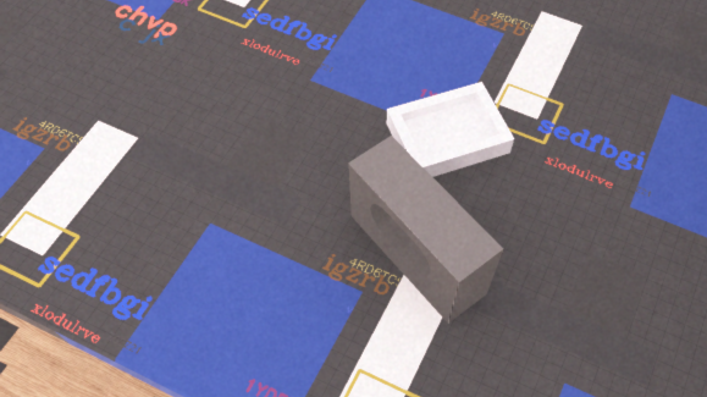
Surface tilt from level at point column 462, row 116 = 0 degrees
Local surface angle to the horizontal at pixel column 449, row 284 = 90 degrees
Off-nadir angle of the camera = 32 degrees
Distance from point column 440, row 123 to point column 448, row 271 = 7in
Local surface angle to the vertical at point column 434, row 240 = 90 degrees
